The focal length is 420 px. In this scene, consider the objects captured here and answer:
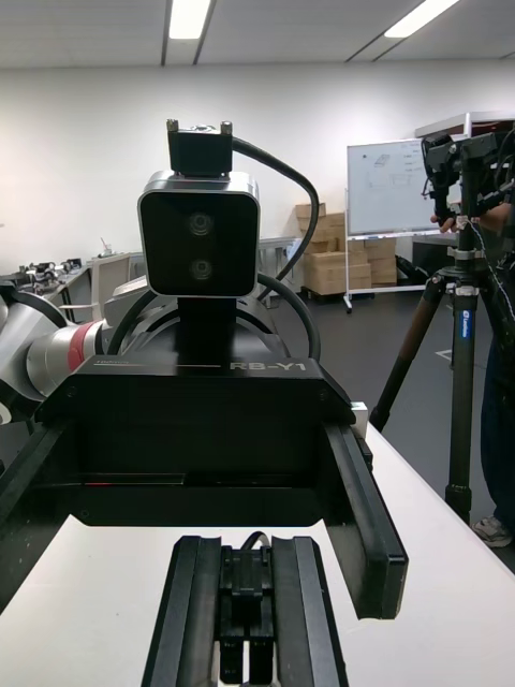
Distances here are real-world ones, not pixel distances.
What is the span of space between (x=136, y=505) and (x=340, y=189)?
5.343 meters

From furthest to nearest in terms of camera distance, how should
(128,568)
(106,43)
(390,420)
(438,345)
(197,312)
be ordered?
(106,43)
(438,345)
(390,420)
(128,568)
(197,312)

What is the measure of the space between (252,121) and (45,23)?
211.4 cm

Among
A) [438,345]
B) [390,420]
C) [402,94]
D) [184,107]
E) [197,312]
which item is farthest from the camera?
[402,94]

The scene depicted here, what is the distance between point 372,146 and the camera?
13.886 feet

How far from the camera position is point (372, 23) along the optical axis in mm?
4068

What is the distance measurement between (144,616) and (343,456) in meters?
0.503

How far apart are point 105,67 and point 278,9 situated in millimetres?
1871

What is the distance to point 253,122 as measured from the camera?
4.694 metres

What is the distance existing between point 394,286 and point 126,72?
12.440ft

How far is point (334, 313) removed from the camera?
15.182 feet

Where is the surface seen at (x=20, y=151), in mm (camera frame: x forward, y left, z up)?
(4364, 2411, 2018)

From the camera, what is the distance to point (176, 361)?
16.2cm

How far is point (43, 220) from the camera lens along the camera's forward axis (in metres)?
4.532

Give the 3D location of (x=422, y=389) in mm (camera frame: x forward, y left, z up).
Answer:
(2750, -1115, -290)

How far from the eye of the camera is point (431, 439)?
85.35 inches

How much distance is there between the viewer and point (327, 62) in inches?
185.87

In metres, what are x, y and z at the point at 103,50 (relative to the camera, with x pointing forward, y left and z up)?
(4.131, 1.466, 2.912)

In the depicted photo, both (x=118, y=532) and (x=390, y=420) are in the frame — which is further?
(x=390, y=420)

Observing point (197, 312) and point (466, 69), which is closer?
point (197, 312)

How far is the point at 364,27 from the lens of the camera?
412.4 cm

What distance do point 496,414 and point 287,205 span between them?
4.125 metres

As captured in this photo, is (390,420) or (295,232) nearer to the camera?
(390,420)
